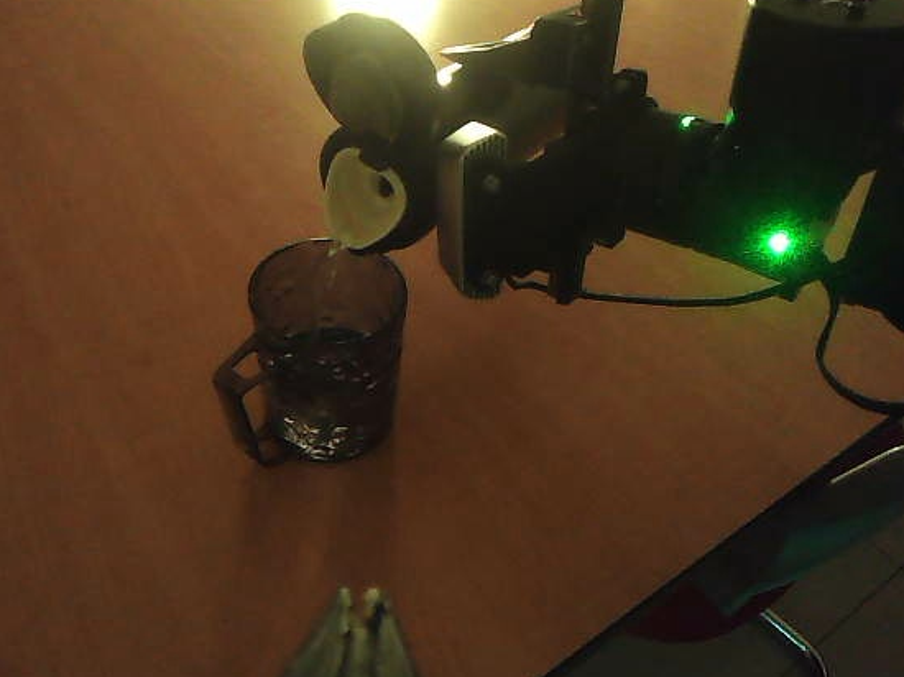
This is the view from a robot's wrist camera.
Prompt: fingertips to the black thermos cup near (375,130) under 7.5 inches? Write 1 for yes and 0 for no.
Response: 0

